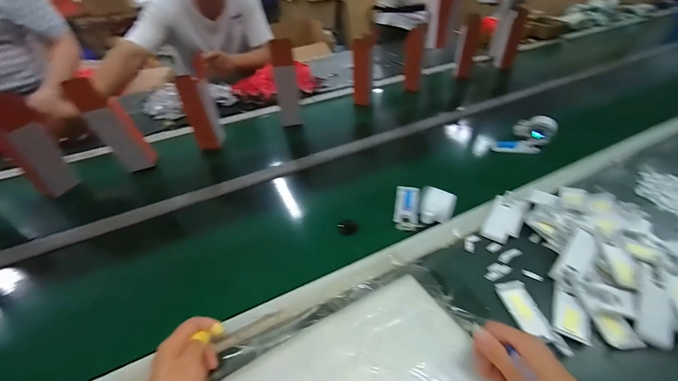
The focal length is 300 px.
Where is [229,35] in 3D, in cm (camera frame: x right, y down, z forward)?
(-46.0, -65.2, 124.5)

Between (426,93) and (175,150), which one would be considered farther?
(426,93)

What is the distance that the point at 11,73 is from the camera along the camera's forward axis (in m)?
0.944

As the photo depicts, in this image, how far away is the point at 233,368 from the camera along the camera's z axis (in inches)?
15.18

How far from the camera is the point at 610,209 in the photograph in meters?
0.540

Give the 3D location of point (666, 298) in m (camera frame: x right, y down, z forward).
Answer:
(0.441, 0.146, 0.399)

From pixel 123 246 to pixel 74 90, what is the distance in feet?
1.086

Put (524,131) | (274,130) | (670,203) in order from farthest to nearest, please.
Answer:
(274,130) > (524,131) > (670,203)

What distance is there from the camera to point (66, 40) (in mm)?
1015

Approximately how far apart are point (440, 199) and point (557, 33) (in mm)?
1413

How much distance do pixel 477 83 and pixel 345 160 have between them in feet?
2.383

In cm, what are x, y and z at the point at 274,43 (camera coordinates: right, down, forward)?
(-16.6, -37.6, 75.7)

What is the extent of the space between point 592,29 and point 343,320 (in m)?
1.997

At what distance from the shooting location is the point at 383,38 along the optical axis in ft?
4.862

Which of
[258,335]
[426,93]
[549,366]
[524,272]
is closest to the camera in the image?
[549,366]

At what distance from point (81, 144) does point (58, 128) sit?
64mm

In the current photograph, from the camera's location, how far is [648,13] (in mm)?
1646

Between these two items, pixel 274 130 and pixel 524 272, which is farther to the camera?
pixel 274 130

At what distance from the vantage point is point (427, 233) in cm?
53.9

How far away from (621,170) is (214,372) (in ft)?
2.814

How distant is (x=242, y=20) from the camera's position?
48.68 inches

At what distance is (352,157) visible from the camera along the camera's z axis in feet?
2.832

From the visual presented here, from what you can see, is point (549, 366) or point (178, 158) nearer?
point (549, 366)
